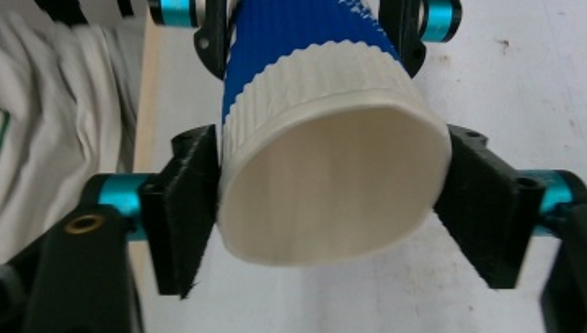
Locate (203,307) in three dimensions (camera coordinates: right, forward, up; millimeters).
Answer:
(-54, 209, -84)

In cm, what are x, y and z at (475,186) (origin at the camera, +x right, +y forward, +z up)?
(4.4, 8.5, -0.5)

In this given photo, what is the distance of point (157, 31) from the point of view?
26.5cm

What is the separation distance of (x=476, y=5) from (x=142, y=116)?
0.266m

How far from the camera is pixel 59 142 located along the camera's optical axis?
27.3cm

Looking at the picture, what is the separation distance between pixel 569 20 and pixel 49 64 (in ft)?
1.396

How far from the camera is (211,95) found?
9.81 inches

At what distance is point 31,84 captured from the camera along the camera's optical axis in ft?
0.906

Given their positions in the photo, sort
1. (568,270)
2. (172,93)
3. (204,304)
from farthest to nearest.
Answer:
1. (172,93)
2. (204,304)
3. (568,270)

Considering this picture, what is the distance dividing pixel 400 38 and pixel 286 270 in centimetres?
15.0

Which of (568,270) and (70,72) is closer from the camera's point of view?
(568,270)

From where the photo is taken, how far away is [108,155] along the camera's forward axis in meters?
0.295

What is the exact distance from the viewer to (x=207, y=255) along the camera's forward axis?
0.715 ft

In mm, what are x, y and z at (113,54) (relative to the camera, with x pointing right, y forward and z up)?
(-179, 353, 111)

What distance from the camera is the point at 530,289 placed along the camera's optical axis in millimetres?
215

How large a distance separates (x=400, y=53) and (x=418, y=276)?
0.149 meters

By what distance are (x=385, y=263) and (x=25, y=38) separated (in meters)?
0.352

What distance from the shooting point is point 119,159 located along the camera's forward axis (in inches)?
11.74

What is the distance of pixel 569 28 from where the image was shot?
10.65 inches

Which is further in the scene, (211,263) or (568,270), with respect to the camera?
(211,263)

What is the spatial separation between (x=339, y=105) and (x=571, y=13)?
30.9cm

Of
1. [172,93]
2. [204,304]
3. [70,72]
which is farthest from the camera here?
[70,72]

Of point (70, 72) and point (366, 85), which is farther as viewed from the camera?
point (70, 72)
